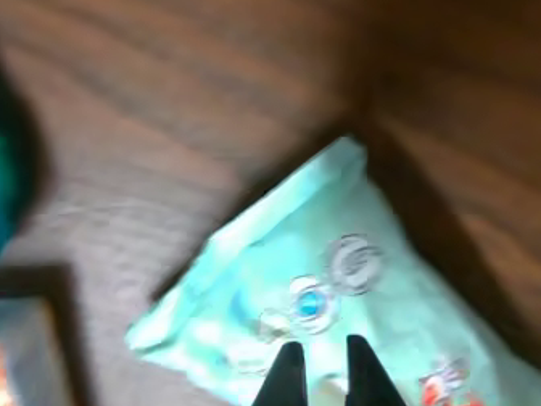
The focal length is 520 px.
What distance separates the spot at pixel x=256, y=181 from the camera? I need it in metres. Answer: Approx. 0.148 metres.
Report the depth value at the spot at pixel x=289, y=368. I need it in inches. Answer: Approx. 3.2 inches.
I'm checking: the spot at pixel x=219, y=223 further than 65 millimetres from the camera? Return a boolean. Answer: True
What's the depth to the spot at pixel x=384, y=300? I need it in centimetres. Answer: Approx. 13.5 centimetres.
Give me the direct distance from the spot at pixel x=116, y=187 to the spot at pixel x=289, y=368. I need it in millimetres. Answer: Approx. 88 millimetres.
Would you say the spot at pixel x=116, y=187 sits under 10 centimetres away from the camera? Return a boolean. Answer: False
